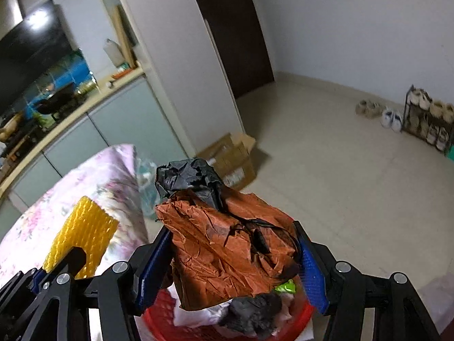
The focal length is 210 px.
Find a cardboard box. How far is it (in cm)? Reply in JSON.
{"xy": [229, 157], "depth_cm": 104.2}
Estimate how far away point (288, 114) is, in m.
1.614
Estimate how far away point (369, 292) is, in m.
0.059
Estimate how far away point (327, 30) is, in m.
1.300
